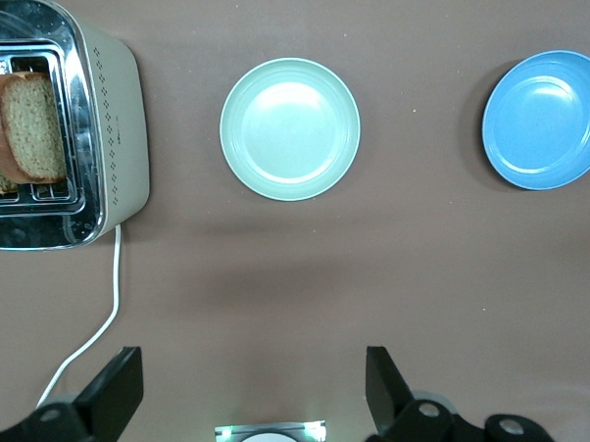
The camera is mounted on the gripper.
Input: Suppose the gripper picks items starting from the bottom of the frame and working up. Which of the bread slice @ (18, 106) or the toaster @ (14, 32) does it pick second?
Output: the toaster
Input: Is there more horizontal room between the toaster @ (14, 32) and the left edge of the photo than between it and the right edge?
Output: no
